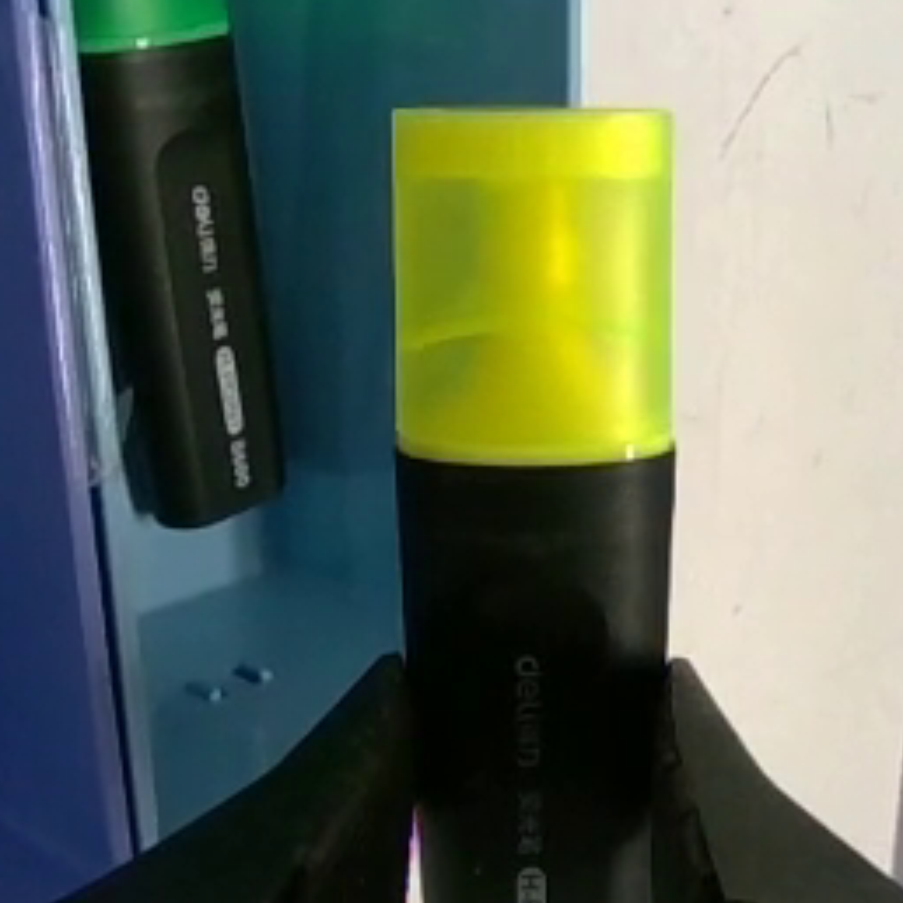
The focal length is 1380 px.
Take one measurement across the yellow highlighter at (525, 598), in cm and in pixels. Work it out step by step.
Actual size ≈ 2.5 cm
Edges: (407, 598), (666, 598)
Apparent size = 666 - 407 = 259 px
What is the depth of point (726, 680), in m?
0.379
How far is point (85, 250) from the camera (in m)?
0.133
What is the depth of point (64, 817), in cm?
15.7
